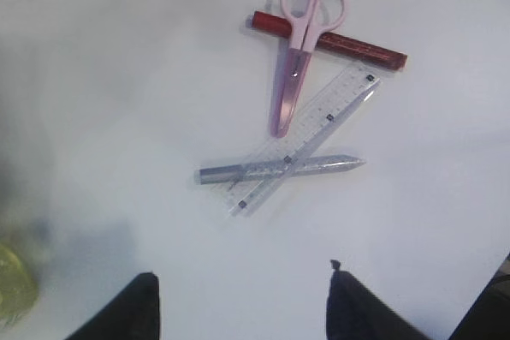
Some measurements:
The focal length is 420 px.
Q: left/right + up/down from the gripper axis to the scissors
A: 0.052 meters right and 0.072 meters up
Q: Measured only along the gripper's pointing direction, how far away from the fingertips is the scissors?
A: 0.256 meters
